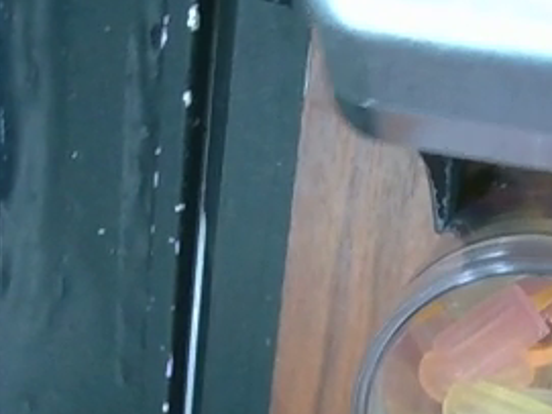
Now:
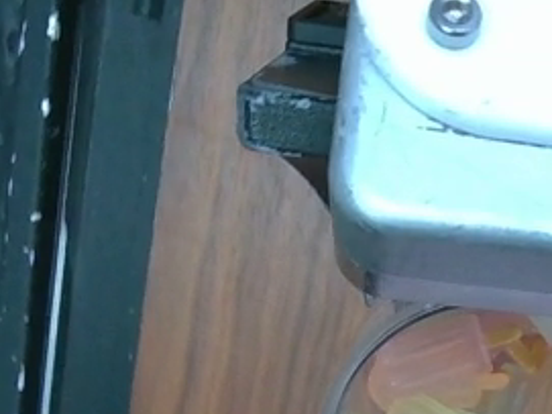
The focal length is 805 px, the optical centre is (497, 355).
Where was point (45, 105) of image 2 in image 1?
[187, 95]
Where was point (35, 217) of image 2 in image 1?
[179, 207]
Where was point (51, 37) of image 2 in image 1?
[191, 28]
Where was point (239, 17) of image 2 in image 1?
out of view
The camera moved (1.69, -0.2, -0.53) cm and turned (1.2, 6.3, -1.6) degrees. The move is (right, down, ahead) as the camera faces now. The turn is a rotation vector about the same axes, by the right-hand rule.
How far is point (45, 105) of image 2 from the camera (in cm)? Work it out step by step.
Same point in image 1: (187, 95)
Lens distortion: too large to triangulate
Estimated depth ≈ 23.9 cm
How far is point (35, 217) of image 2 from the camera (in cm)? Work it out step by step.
Same point in image 1: (179, 207)
Lens distortion: too large to triangulate
Estimated depth ≈ 25.1 cm
